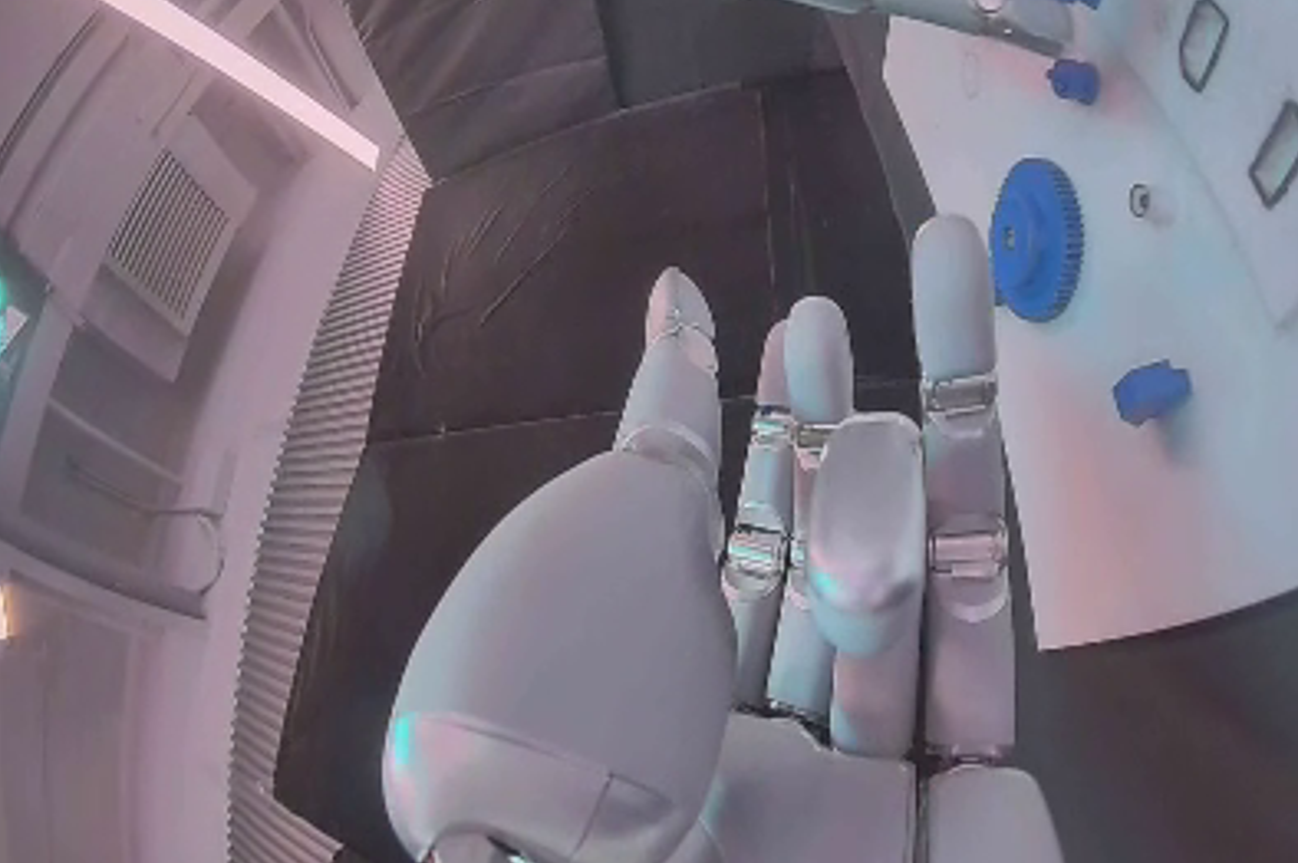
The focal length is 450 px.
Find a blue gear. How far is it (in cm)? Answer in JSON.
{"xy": [1039, 235], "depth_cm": 14.5}
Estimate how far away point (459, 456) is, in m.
0.92
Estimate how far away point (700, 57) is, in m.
1.03
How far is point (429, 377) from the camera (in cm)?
104.2
